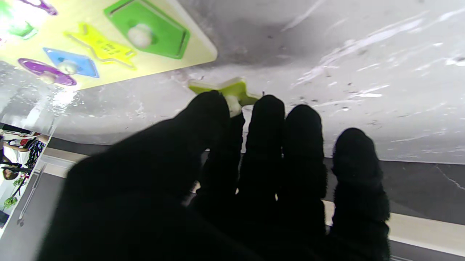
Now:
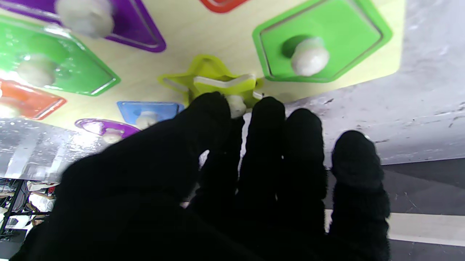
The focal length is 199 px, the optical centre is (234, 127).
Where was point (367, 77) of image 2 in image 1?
[205, 59]
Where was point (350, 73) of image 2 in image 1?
[190, 53]
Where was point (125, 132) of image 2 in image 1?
[58, 77]
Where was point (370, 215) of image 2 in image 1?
on the gripper
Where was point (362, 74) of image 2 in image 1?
[199, 56]
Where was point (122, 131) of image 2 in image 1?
[57, 75]
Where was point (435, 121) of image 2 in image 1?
hidden
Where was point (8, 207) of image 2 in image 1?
out of view
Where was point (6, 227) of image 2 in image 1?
out of view
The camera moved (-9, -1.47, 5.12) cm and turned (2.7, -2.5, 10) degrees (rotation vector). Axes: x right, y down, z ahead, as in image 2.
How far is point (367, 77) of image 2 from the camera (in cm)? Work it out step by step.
Same point in image 1: (205, 59)
Lens distortion: small
With the camera's turn undone = (205, 59) rotated by (-2.7, 2.5, -10) degrees = (204, 75)
Parallax in x = 204 - 367 = -163 px
Pixels from centre = 204 - 234 = -30 px
Depth = (focal length · move right - pixels from centre · move ahead) / parallax = (199 · (-9) - (-30) · 5.12) / (-163) = (-1791 - (-153.6)) / (-163) = -1637.4 / (-163) = 10.0 cm
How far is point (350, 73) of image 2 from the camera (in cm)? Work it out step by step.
Same point in image 1: (190, 53)
Lens distortion: small
With the camera's turn undone = (190, 53) rotated by (-2.7, 2.5, -10) degrees = (189, 72)
Parallax in x = 189 - 350 = -161 px
Pixels from centre = 189 - 234 = -45 px
Depth = (focal length · move right - pixels from centre · move ahead) / parallax = (199 · (-9) - (-45) · 5.12) / (-161) = (-1791 - (-230.4)) / (-161) = -1560.6 / (-161) = 9.7 cm
